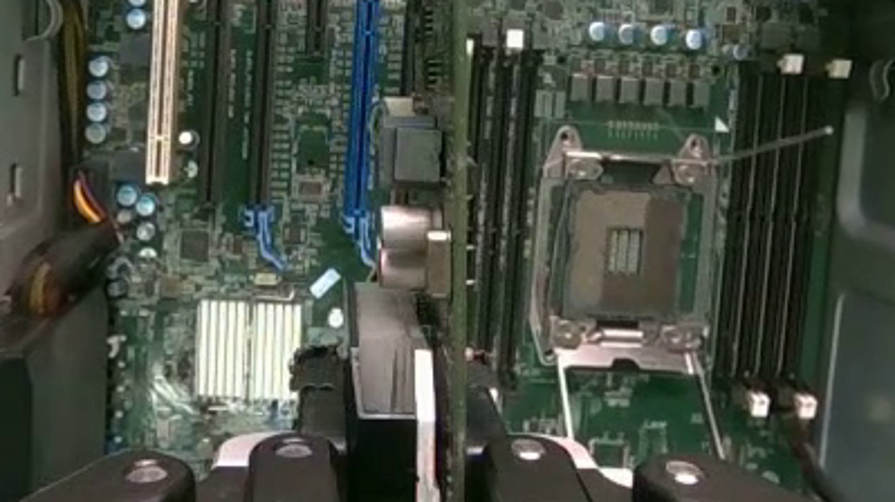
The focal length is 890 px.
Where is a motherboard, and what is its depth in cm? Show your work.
Location: (660, 45)
Opposite edges: (99, 170), (833, 170)
Apparent size = 833 - 99 = 734 px
Actual size ≈ 30.9 cm
Depth = focal length * actual size / apparent size = 890 * 30.9 / 734 = 37.5 cm
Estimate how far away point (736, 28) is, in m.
0.371
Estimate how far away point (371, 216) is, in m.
0.368
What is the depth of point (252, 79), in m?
0.364
